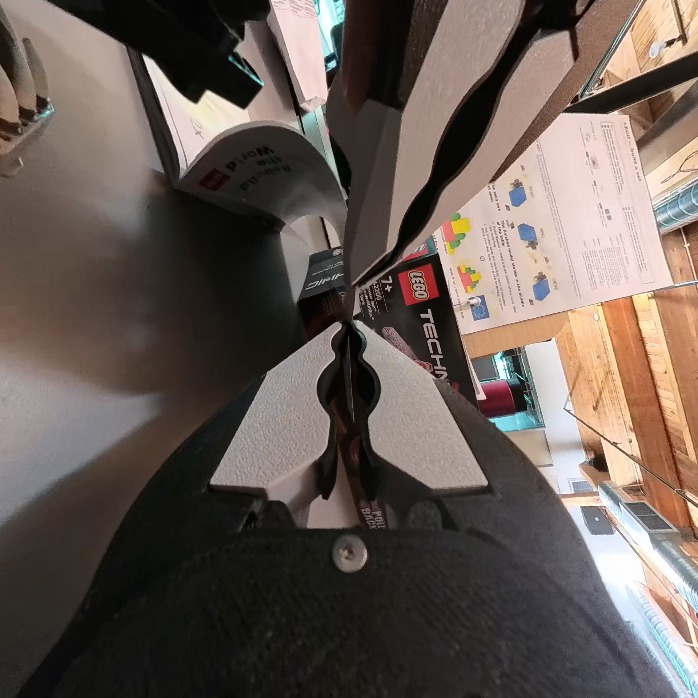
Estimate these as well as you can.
(1) Distance of the spot at (401,151) from camera < 0.05 m? Answer yes or no.
Solution: No
(2) What's the camera depth reading for the spot at (636,16)? [m]
Solution: Roughly 2.816 m.
(3) As seen in the photo, which lies farther from the camera: the spot at (365,80) or the spot at (674,91)?
Solution: My answer is the spot at (674,91).
(4) What distance is the spot at (291,27) from the camera at? [m]
Solution: Its depth is about 0.367 m.
(5) Find the depth of the spot at (309,95). [m]
Solution: Close to 0.404 m.
